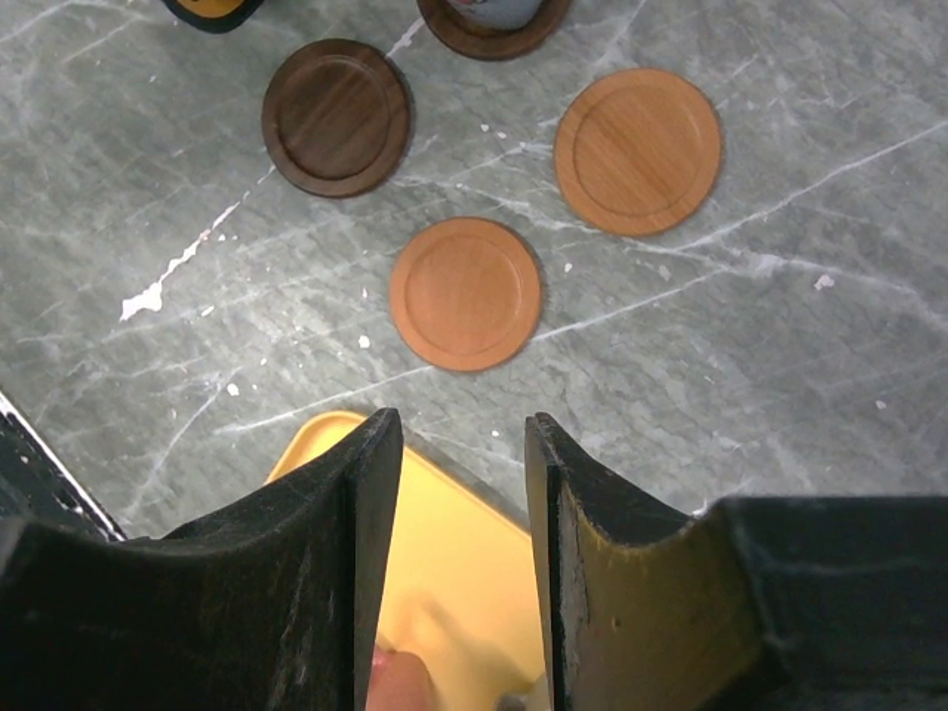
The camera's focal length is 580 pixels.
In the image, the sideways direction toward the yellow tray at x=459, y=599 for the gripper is left.
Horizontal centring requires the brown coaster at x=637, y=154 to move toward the left.
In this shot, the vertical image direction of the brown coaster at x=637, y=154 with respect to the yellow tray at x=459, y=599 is up.
